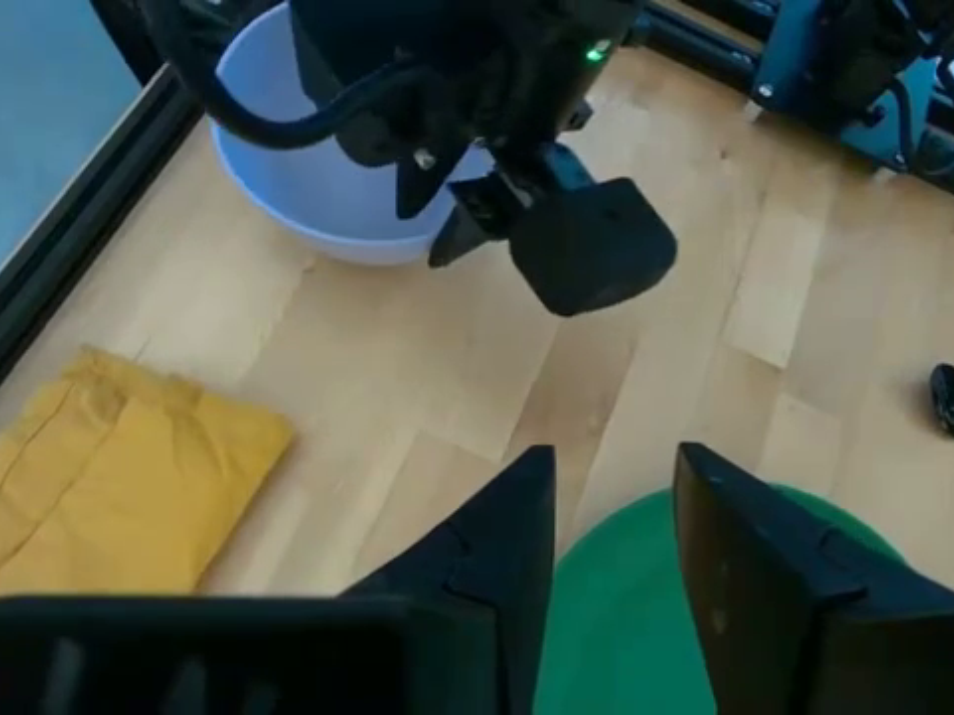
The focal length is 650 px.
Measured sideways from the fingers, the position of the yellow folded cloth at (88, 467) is 0.23 m left.
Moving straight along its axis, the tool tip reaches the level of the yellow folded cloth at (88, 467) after 0.17 m.
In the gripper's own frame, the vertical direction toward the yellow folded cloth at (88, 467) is down.
